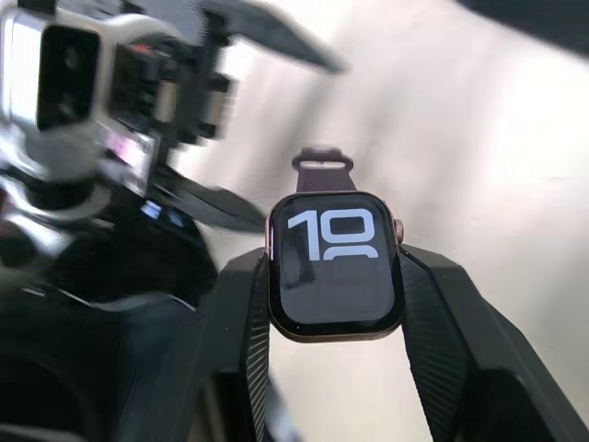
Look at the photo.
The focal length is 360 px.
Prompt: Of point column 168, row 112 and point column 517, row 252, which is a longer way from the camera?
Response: point column 168, row 112

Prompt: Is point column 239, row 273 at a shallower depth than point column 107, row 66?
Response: yes

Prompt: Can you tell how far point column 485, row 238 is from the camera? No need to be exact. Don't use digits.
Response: sixteen centimetres

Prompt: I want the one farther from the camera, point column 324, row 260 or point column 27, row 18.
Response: point column 27, row 18

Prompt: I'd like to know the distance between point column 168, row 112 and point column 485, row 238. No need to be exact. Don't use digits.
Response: fifteen centimetres

